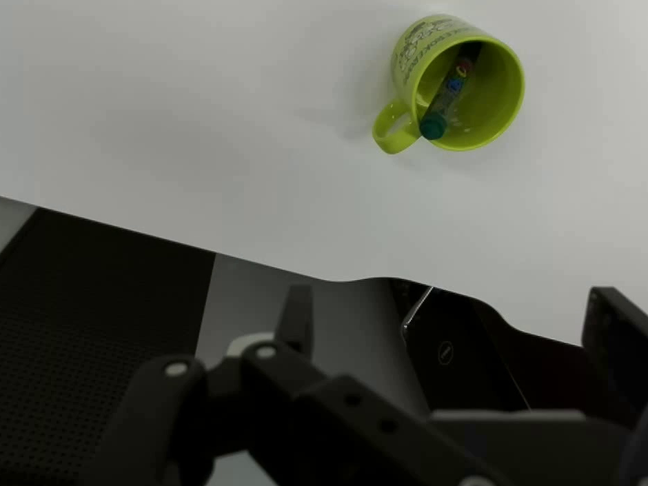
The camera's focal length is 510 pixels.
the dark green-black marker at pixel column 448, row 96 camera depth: 15 inches
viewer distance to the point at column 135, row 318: 32 inches
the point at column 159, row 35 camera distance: 17 inches
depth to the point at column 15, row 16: 16 inches
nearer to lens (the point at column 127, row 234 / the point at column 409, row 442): the point at column 409, row 442
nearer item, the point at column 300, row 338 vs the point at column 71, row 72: the point at column 300, row 338
